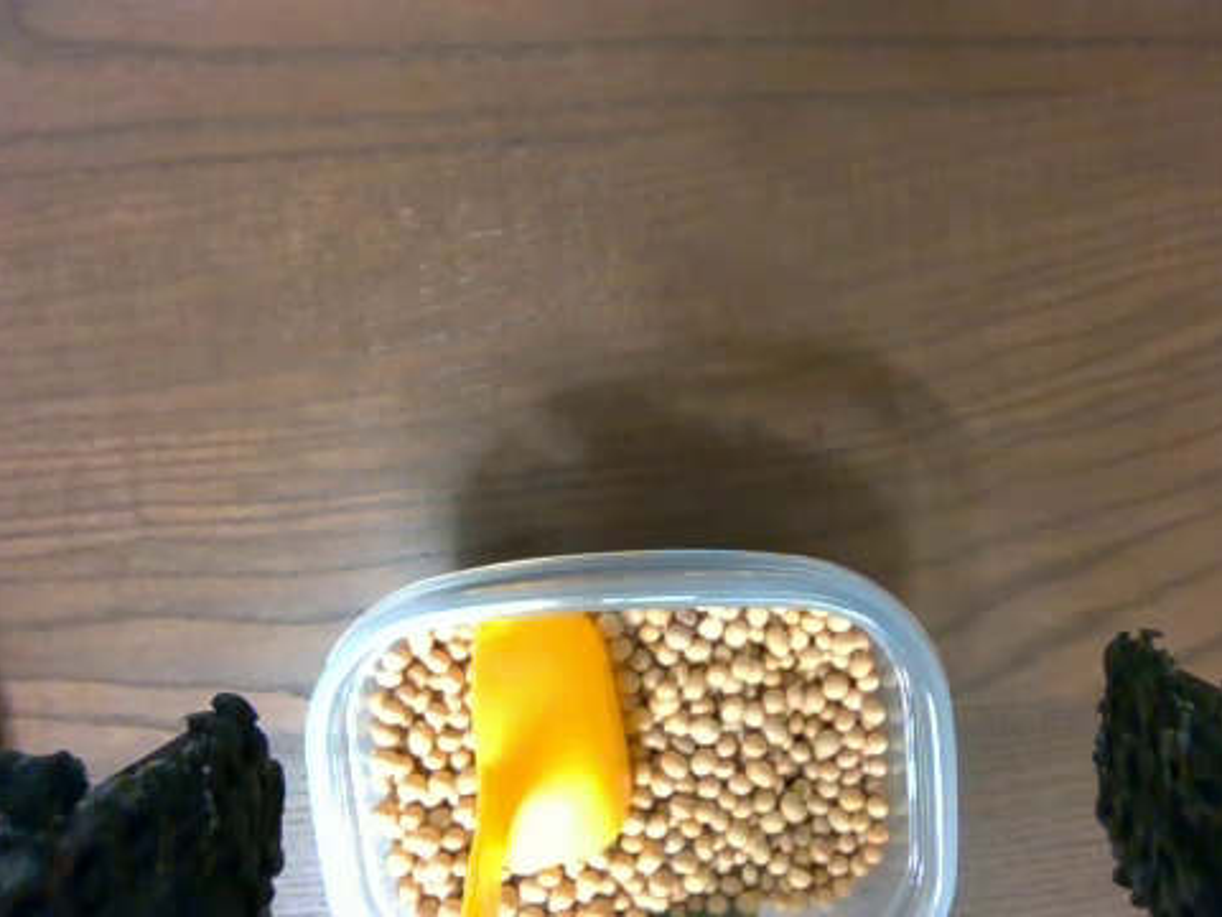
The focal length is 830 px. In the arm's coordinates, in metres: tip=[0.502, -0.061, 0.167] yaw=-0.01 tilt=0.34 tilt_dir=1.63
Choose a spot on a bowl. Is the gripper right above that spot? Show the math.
Bowl: at (622, 582)
Where the gripper would land: (669, 559)
Error right in the image ≈ -0.011 m
Error up in the image ≈ -0.005 m
Image right, in the arm's axes = (cos(yaw), sin(yaw)) = (cos(-0.01), sin(-0.01)) = (1.000, -0.010)
Image up, in the arm's axes = (-sin(yaw), cos(yaw)) = (0.010, 1.000)
Move = error right × image right + error up × image up = -0.011 × (1.000, -0.010) + (-0.005) × (0.010, 1.000) = (-0.011, -0.005) m
Target = tip + move = (0.502, -0.061) + (-0.011, -0.005) = (0.491, -0.066) m
Length of the move = √((-0.011)² + (-0.005)²) = 0.012 m
Lined up (within 0.02 m)? 0.012 < 0.02, so yes
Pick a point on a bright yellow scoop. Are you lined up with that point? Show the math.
Bright yellow scoop: at (548, 729)
Where the gripper would land: (669, 559)
Error right in the image ≈ -0.028 m
Error up in the image ≈ -0.038 m
Image right, in the arm's axes = (cos(yaw), sin(yaw)) = (cos(-0.01), sin(-0.01)) = (1.000, -0.010)
Image up, in the arm's axes = (-sin(yaw), cos(yaw)) = (0.010, 1.000)
Move = error right × image right + error up × image up = -0.028 × (1.000, -0.010) + (-0.038) × (0.010, 1.000) = (-0.028, -0.038) m
Target = tip + move = (0.502, -0.061) + (-0.028, -0.038) = (0.474, -0.099) m
Length of the move = √((-0.028)² + (-0.038)²) = 0.047 m
Lined up (within 0.02 m)? 0.047 ≥ 0.02, so no
